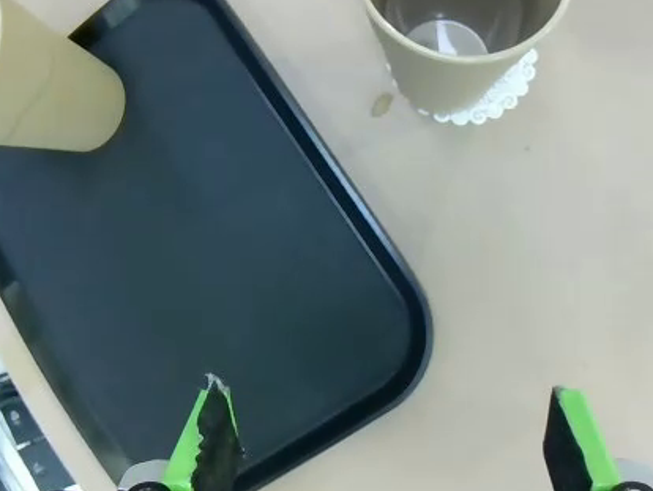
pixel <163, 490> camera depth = 99mm
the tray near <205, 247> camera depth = 374mm
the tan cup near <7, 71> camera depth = 237mm
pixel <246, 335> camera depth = 372mm
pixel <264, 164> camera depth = 366mm
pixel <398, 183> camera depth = 357mm
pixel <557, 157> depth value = 341mm
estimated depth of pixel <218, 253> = 373mm
